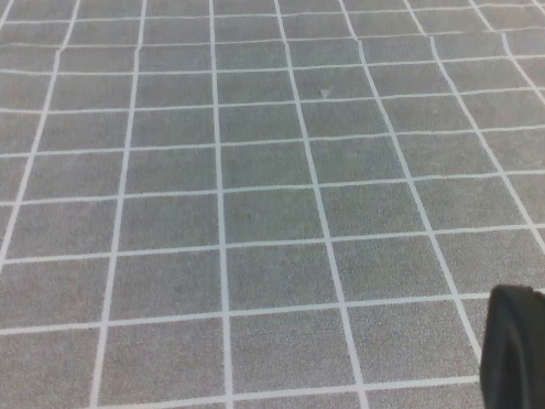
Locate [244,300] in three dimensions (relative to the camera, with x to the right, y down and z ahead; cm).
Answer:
(-1.2, 4.2, 29.5)

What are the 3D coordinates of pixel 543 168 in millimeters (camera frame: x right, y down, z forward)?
(144, -19, 355)

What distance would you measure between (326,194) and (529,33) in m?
0.211

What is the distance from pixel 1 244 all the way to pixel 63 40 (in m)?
0.178

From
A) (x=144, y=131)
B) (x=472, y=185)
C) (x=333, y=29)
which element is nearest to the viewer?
(x=472, y=185)

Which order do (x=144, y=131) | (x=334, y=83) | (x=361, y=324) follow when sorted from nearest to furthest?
(x=361, y=324) < (x=144, y=131) < (x=334, y=83)

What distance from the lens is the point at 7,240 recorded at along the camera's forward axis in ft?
1.041

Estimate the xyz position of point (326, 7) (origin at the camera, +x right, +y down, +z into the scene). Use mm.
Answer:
(38, -140, 474)

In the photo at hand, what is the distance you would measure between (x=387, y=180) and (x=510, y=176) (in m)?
0.065

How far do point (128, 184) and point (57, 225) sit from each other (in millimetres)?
40

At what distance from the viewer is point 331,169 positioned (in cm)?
35.4

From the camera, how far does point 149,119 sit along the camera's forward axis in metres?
0.382

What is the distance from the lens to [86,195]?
338 mm

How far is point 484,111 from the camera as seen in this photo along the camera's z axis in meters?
0.387

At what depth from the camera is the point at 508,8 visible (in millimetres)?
474

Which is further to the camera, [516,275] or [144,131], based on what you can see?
[144,131]

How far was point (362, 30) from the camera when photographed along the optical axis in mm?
453

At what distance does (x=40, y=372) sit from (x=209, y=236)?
94mm

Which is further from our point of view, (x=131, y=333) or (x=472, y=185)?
(x=472, y=185)

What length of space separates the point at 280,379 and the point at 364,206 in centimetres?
10.4

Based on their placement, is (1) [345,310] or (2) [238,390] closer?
(2) [238,390]

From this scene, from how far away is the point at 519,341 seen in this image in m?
0.093

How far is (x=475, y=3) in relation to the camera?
0.480 metres
